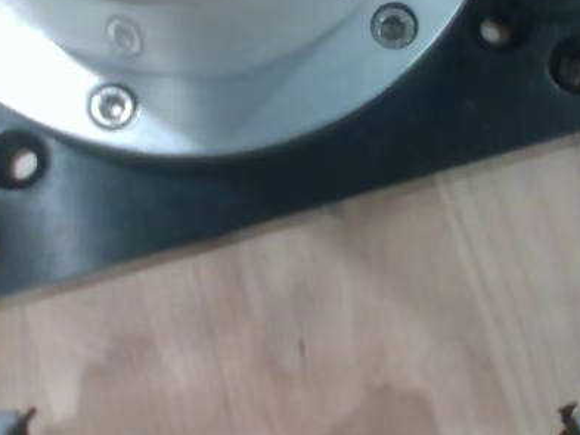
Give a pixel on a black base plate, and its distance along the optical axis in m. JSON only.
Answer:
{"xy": [285, 177], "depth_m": 0.173}

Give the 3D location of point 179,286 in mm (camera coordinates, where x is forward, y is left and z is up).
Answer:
(177, 22, -14)

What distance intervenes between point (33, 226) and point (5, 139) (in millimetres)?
18

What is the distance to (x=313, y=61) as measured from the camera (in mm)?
164

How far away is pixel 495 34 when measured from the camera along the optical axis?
175 millimetres

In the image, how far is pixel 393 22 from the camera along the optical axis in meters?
0.17

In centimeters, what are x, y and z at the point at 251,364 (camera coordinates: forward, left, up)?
(17.5, 0.7, -2.9)

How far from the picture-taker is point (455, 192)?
0.579 feet

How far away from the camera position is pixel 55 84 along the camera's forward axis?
165 mm

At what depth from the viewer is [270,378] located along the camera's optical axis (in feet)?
0.57

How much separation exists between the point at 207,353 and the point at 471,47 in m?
0.08

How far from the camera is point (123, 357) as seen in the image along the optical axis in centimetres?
17.6

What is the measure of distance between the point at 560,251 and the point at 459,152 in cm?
2.8

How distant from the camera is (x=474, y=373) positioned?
6.84 inches

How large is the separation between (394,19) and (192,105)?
0.132 ft
